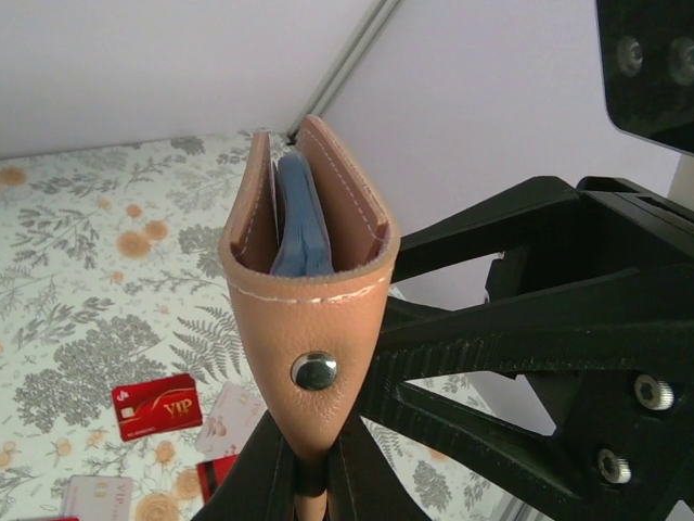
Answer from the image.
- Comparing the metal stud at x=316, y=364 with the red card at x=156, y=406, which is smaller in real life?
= metal stud
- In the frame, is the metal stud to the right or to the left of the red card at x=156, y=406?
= right
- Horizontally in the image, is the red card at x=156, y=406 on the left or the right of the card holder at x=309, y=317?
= left
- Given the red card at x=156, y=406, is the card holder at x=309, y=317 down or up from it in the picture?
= up
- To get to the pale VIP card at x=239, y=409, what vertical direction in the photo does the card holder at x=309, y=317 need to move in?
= down
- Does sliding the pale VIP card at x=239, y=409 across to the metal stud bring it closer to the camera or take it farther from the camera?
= closer
